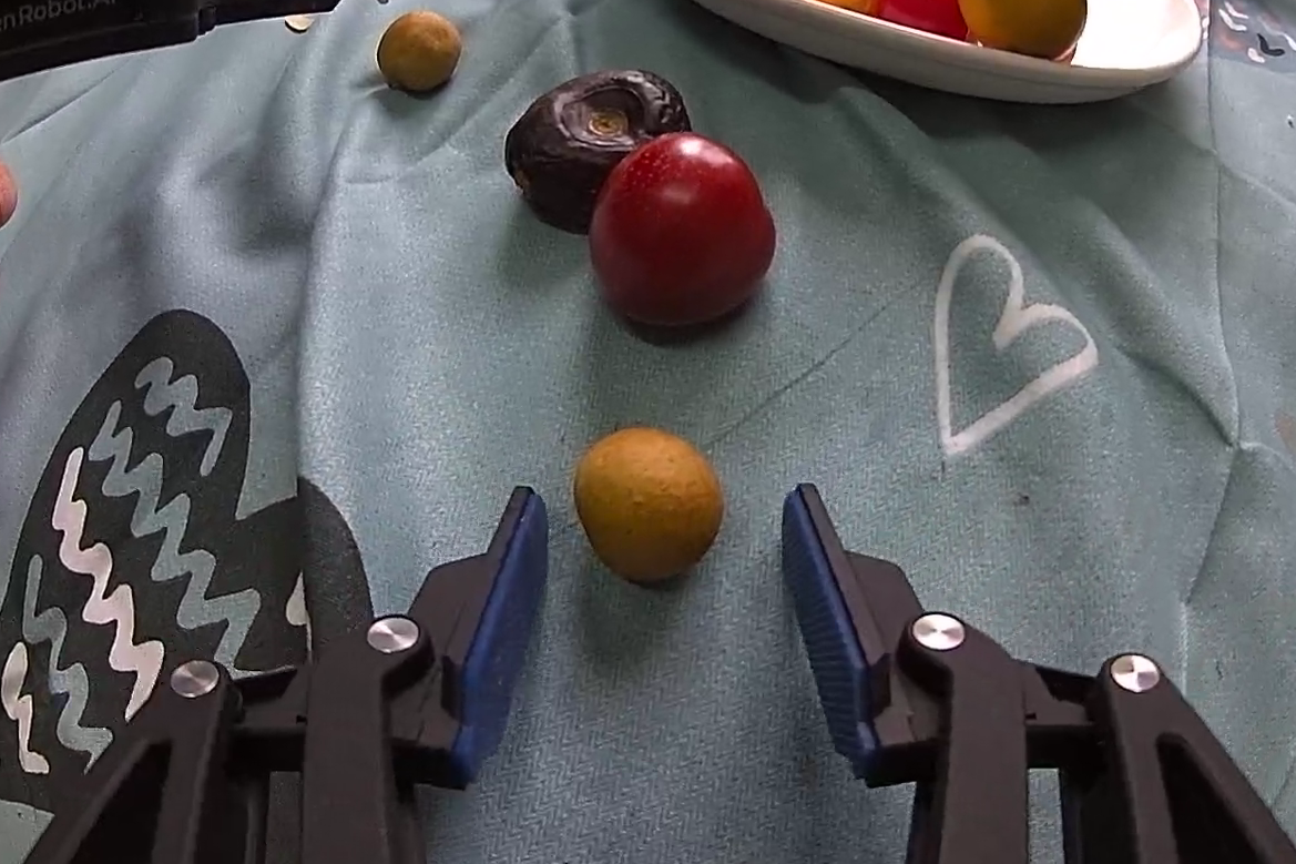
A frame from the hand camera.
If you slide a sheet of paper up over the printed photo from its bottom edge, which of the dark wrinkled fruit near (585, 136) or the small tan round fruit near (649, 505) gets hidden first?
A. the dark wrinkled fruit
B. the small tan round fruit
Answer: B
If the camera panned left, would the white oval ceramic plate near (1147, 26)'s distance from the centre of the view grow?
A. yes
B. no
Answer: A
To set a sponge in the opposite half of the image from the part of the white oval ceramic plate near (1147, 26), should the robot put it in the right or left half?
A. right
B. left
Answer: B
